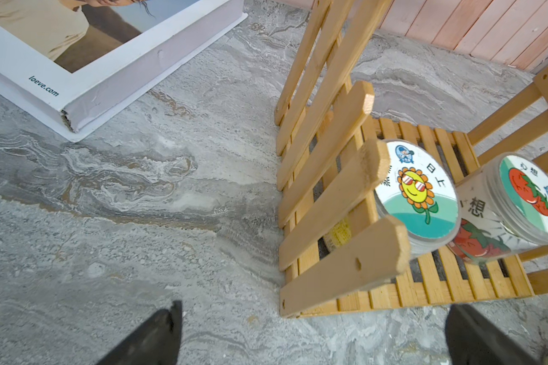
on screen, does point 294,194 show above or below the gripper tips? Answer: Above
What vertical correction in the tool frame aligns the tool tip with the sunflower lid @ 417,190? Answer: Down: 2.7 cm
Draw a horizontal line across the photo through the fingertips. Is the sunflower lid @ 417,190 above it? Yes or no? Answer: Yes
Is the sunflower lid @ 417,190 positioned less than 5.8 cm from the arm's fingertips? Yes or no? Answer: No
